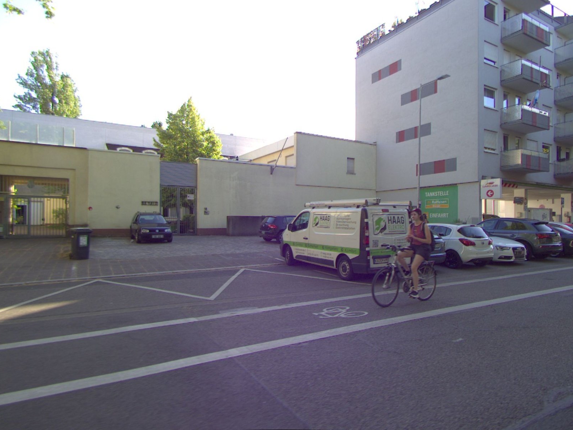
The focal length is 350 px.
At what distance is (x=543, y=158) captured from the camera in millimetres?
24510

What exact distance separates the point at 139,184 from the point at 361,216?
16.8 metres

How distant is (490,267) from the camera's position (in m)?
11.5

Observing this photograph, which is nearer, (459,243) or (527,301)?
(527,301)

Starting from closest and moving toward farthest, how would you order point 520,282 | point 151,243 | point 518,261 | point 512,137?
point 520,282
point 518,261
point 151,243
point 512,137

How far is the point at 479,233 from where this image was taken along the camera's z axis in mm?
11822

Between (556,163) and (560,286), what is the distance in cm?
2669

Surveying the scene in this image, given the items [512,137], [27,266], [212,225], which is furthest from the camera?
[512,137]

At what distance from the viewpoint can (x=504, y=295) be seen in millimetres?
7115

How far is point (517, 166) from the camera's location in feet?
82.0

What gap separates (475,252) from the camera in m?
11.7

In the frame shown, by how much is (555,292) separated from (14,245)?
19.9 meters

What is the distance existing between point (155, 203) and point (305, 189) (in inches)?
439

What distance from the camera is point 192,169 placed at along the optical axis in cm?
2338

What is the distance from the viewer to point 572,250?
16.3 metres

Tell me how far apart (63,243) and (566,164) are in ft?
120

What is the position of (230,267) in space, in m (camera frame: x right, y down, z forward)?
(-1.79, 1.62, 11.27)

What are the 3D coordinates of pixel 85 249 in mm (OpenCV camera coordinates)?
(-6996, 1165, 12270)

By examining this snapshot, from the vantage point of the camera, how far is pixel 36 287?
8.34 metres

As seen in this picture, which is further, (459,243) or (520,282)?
(459,243)

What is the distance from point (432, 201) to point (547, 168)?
33.7ft

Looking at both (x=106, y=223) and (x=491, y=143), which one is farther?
(x=491, y=143)

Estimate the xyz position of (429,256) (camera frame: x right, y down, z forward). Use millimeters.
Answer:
(2824, 787, 6958)
